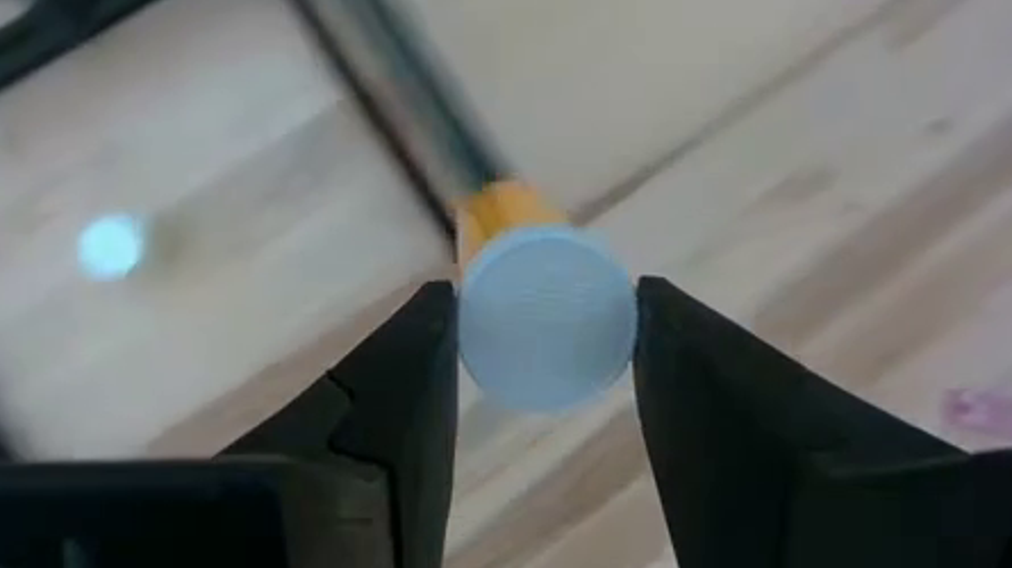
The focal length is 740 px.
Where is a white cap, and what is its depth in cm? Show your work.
Pixel: (546, 291)
Edge pixels: (548, 226), (548, 410)
Size in the image = 410 − 226 = 184 px
Real size ≈ 2.6 cm
Depth = focal length × real size ÷ size in the image = 740 × 2.6 ÷ 184 = 10.5 cm
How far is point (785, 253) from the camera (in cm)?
42.4
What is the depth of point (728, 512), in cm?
7.3
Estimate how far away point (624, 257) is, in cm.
40.9
